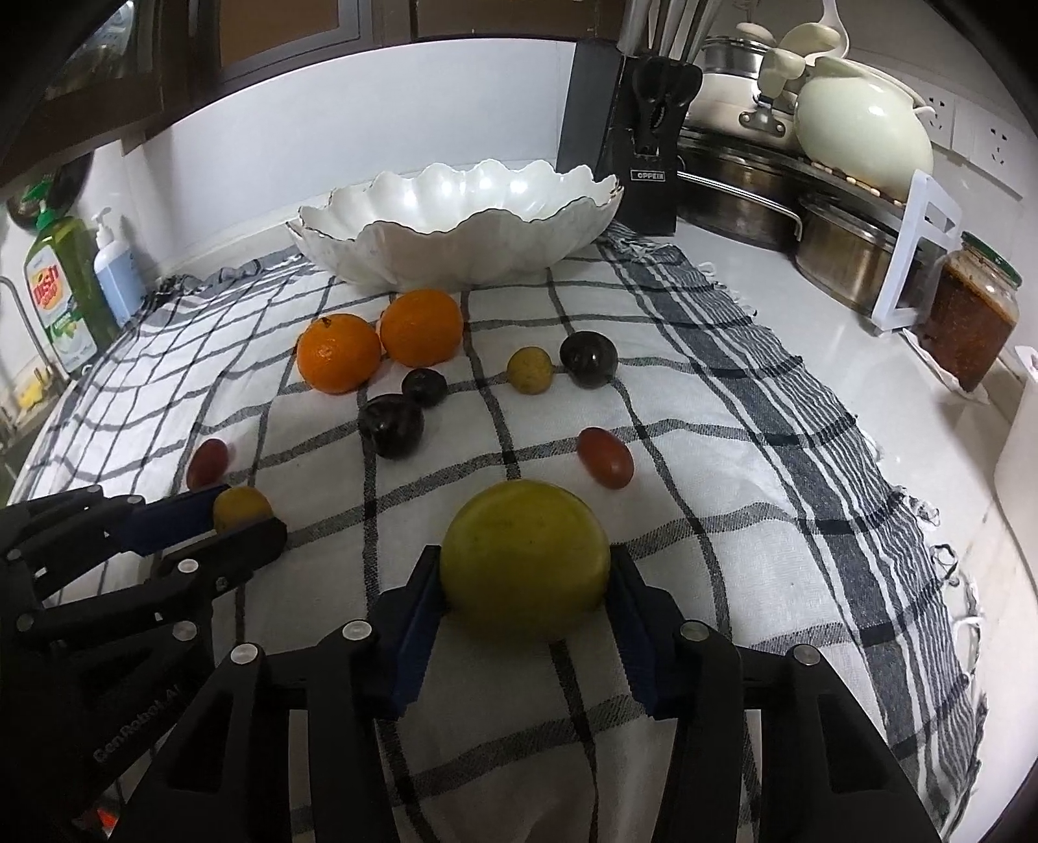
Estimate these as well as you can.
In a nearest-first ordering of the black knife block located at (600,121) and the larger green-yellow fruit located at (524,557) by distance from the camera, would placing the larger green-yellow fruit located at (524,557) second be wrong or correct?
wrong
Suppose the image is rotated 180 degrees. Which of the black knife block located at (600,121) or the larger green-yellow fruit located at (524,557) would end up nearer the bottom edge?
the black knife block
